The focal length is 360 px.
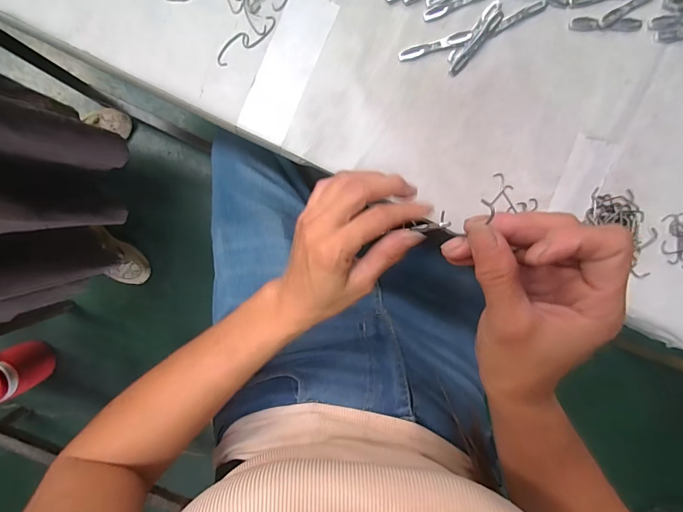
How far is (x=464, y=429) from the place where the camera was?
0.36 meters

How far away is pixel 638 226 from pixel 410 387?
0.28 metres

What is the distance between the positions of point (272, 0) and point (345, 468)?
0.39 metres

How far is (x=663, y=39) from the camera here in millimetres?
357

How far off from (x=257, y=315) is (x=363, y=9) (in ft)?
0.96

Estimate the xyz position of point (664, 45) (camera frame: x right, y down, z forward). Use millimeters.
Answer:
(307, -201, 358)

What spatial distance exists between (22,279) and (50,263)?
58 millimetres

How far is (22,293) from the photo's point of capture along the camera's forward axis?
594 millimetres

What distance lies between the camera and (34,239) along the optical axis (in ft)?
2.00

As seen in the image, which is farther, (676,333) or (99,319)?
(99,319)

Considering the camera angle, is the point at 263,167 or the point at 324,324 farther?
the point at 263,167

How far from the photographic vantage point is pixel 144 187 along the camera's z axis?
1.05 m

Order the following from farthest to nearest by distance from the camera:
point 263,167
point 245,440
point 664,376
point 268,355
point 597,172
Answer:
1. point 664,376
2. point 263,167
3. point 597,172
4. point 245,440
5. point 268,355

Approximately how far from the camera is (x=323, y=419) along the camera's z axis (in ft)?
1.04

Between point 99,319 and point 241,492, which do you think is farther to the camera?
point 99,319

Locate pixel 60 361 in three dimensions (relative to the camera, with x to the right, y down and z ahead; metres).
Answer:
(-0.887, 0.331, 1.115)

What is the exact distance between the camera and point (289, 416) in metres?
0.32

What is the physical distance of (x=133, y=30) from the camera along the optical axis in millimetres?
319

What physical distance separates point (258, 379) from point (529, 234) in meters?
0.30

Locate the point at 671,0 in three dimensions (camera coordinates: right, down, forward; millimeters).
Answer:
(313, -244, 358)

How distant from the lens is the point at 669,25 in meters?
0.36

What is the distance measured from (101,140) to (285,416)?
66.6cm

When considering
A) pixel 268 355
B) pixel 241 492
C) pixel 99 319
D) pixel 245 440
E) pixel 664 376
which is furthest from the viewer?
pixel 664 376
